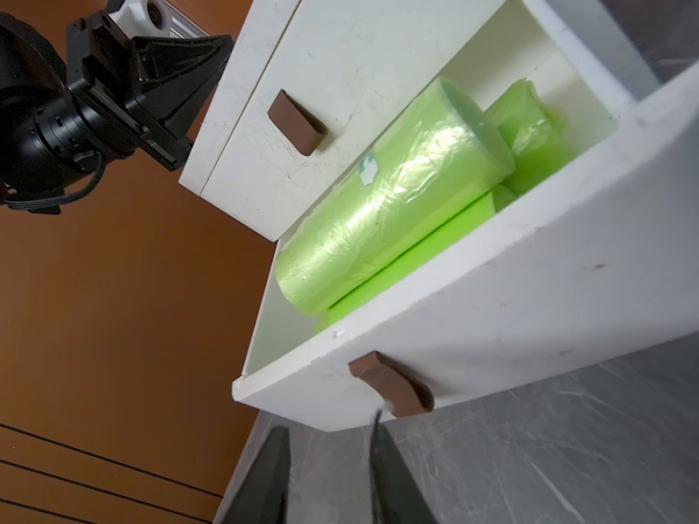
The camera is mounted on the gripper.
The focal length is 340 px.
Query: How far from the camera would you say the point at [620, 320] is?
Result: Close to 12.0 cm.
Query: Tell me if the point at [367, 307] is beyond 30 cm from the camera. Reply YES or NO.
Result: NO.
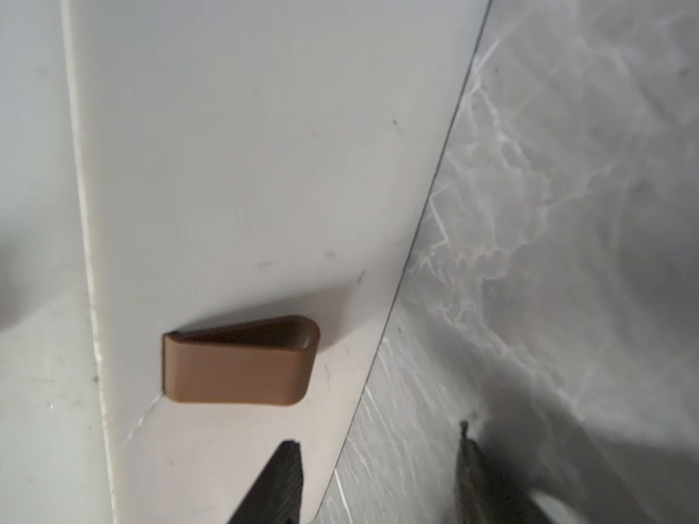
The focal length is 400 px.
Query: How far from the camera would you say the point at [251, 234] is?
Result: Close to 9.2 cm.
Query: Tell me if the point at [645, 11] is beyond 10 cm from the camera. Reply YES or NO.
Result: NO.
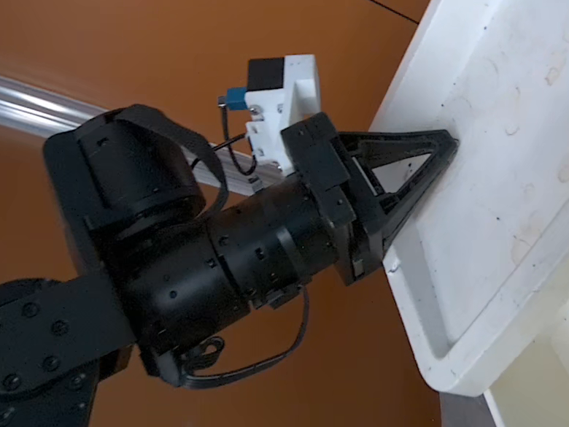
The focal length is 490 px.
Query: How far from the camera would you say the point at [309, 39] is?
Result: Close to 61.7 cm.
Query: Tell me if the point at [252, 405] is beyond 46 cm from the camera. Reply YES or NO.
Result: YES.
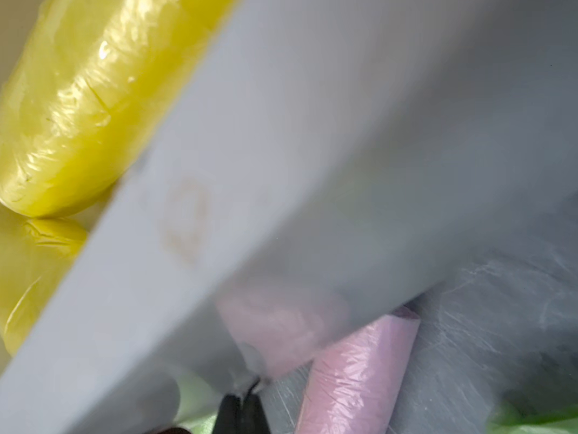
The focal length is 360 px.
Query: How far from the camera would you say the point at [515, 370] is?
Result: Close to 20.4 cm.
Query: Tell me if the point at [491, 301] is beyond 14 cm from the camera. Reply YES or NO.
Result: YES.
